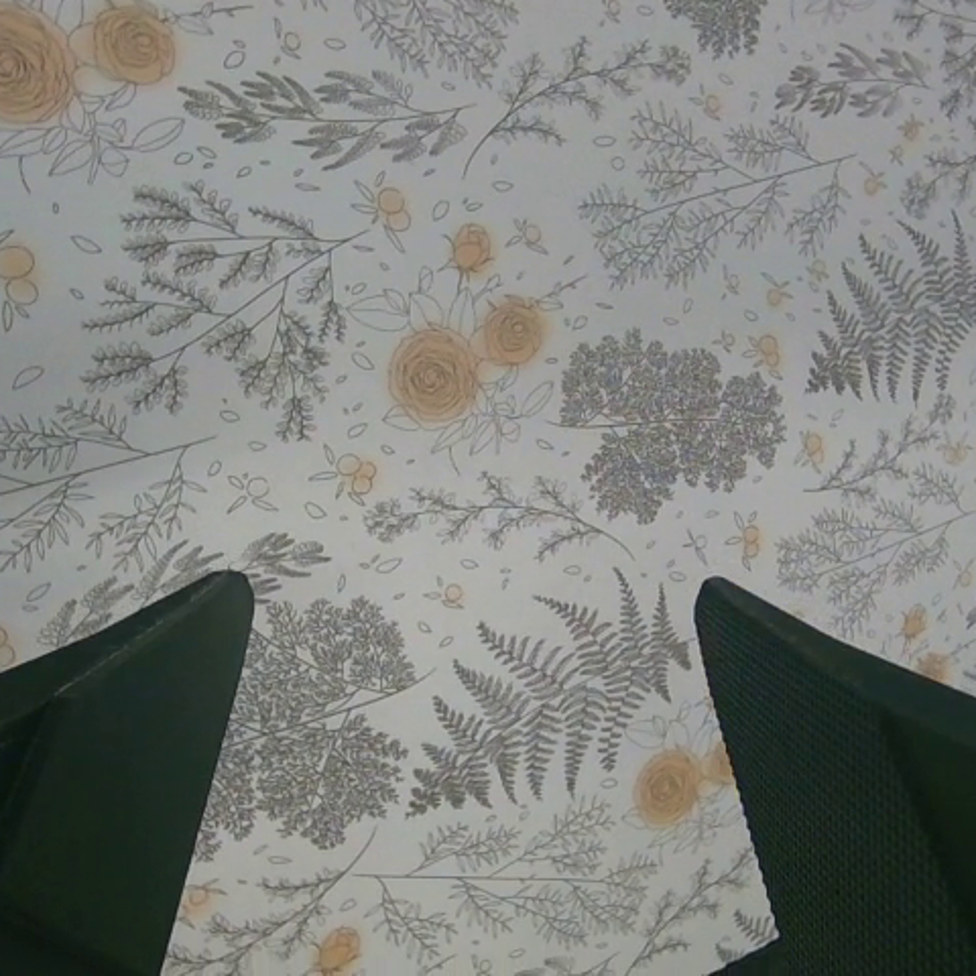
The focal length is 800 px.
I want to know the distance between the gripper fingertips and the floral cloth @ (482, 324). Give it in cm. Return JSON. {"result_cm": 21.0}
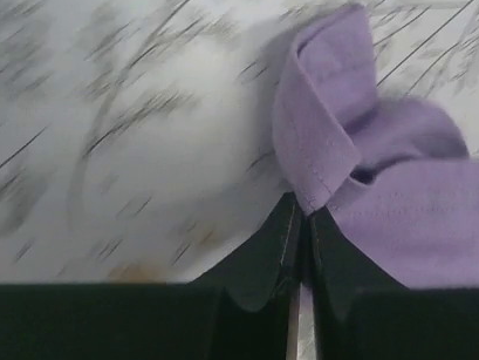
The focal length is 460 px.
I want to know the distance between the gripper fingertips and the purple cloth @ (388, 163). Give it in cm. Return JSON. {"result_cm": 3.8}
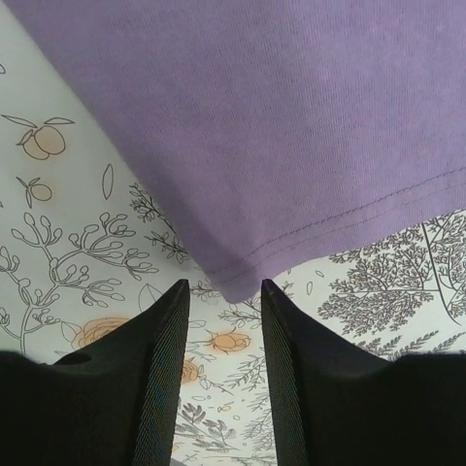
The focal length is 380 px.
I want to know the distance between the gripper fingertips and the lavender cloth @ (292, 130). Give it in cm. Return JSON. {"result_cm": 6.4}
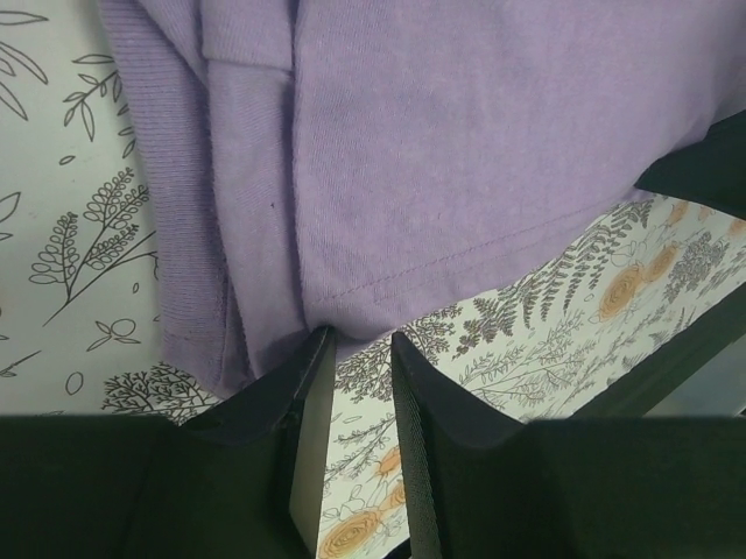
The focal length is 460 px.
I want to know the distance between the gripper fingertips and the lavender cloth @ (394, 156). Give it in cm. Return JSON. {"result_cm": 5.9}
